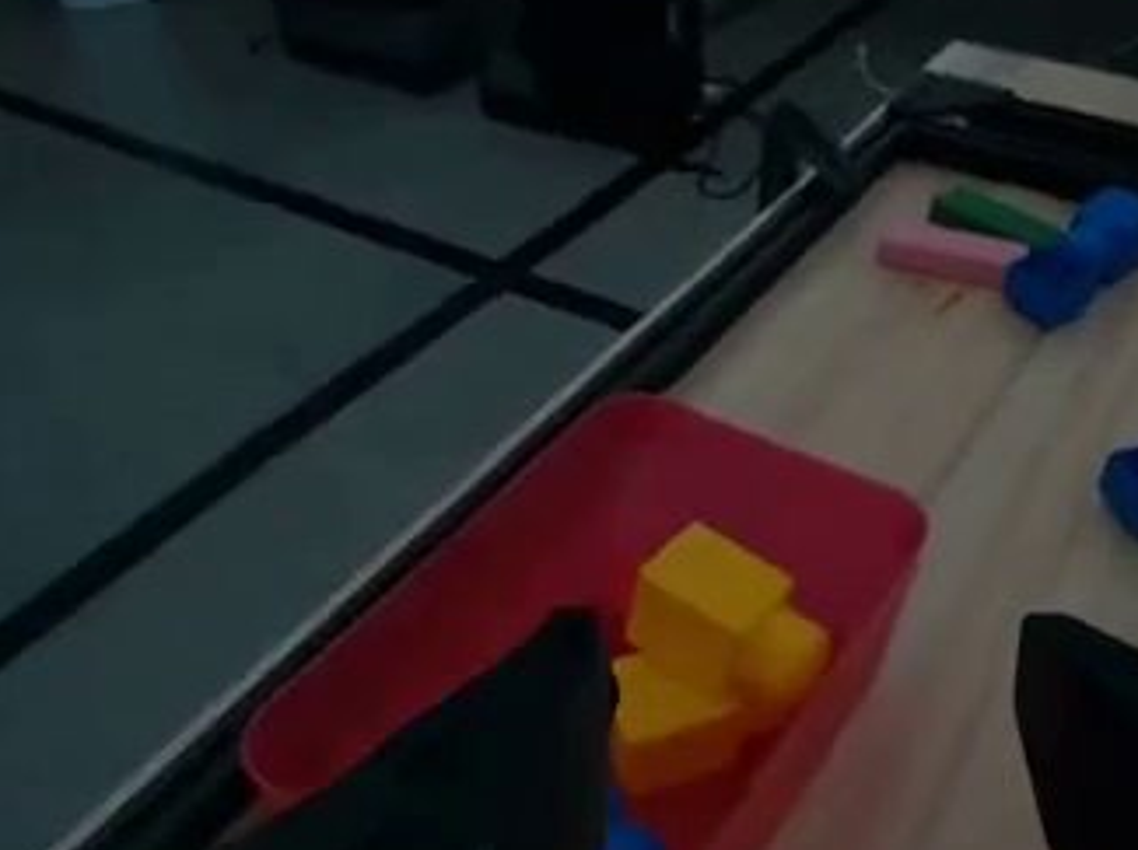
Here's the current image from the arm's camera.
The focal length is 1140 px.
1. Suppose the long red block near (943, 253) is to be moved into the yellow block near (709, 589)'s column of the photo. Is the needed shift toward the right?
no
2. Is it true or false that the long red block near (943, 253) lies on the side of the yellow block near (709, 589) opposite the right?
false
